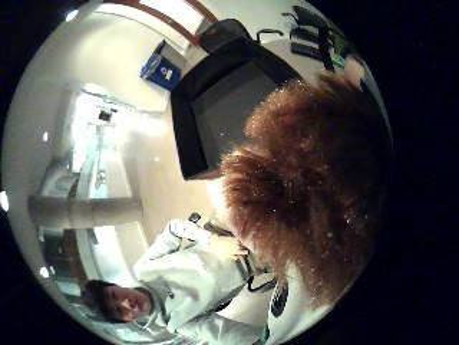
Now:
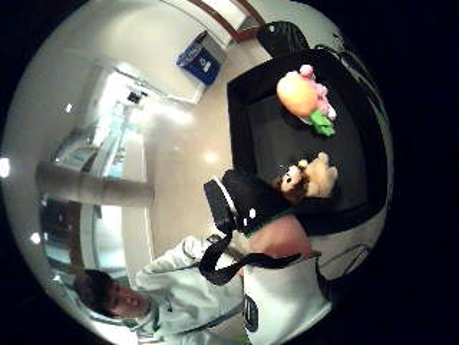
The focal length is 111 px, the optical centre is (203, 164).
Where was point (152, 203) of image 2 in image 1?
[142, 215]
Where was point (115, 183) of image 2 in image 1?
[102, 203]
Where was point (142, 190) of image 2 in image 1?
[130, 204]
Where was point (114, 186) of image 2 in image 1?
[101, 206]
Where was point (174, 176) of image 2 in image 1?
[156, 182]
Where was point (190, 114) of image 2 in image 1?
[160, 122]
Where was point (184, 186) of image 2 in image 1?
[167, 189]
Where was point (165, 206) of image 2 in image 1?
[155, 214]
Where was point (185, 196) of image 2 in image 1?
[171, 198]
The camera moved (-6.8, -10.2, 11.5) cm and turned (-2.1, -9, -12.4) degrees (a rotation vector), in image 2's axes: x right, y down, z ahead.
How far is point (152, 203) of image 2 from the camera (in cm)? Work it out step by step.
Match in image 1: (142, 215)
Lens distortion: too large to triangulate
Estimated depth ≈ 253.1 cm
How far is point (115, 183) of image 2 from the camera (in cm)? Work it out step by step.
Match in image 1: (102, 203)
Lens distortion: too large to triangulate
Estimated depth ≈ 199.3 cm
